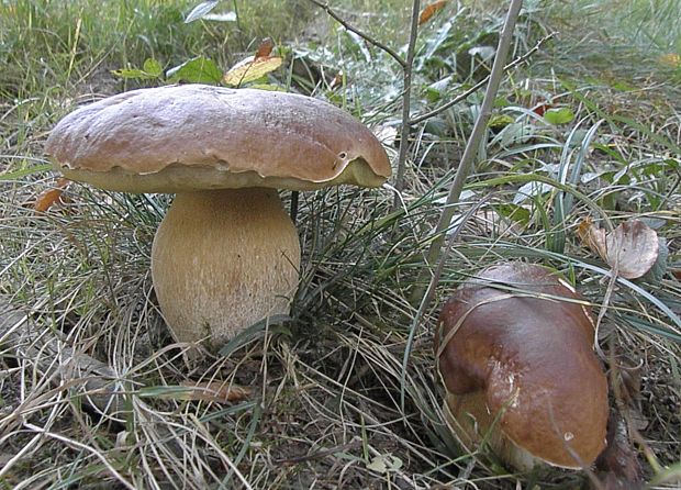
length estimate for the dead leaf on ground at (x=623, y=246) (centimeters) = 5
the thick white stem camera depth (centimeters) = 48
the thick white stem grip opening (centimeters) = 8
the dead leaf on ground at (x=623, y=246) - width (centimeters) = 3
